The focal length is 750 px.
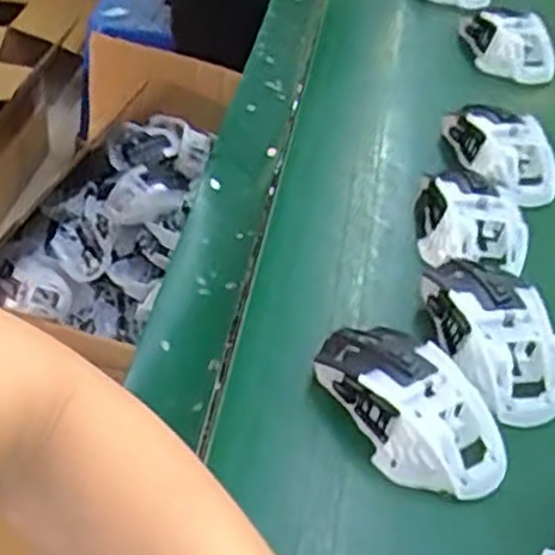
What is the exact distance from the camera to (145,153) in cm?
104.3

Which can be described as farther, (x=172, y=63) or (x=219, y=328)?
(x=172, y=63)

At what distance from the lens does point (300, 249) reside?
0.52 meters

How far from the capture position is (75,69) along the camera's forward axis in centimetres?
185.4

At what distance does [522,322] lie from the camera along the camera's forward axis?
1.454 ft

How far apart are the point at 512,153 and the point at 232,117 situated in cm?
22.2

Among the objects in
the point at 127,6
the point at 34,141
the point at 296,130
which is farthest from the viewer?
the point at 34,141

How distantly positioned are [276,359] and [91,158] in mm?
708

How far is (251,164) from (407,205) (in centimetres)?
12.1

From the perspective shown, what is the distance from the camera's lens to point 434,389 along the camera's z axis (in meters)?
0.40

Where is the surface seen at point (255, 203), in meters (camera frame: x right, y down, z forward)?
(-0.017, -0.053, 0.562)

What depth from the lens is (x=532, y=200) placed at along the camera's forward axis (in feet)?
1.92

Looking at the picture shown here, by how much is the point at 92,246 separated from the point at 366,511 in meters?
0.66

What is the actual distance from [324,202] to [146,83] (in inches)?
23.13

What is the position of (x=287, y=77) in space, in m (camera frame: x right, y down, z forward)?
(0.007, -0.175, 0.694)

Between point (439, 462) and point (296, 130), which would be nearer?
point (439, 462)

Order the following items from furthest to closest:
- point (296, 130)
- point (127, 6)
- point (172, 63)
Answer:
1. point (127, 6)
2. point (172, 63)
3. point (296, 130)

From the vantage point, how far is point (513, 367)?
0.43m

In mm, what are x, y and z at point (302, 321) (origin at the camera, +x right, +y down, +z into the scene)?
(15, 27, 470)

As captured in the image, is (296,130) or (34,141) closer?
(296,130)

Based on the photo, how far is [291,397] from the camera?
0.44 m

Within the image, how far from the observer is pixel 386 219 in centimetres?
56.6

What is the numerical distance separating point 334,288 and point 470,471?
15.4 centimetres
